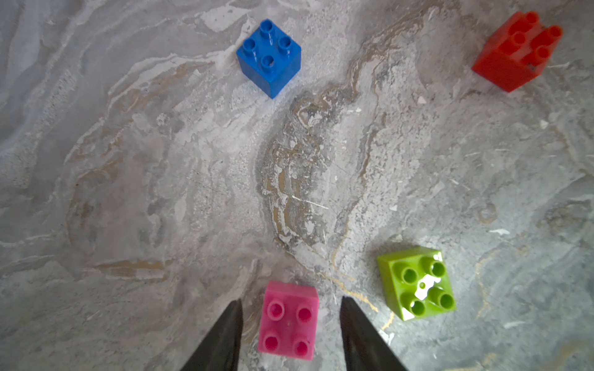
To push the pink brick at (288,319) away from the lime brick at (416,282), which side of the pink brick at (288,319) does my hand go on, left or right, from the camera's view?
Right
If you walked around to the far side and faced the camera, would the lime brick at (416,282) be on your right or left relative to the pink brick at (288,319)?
Left
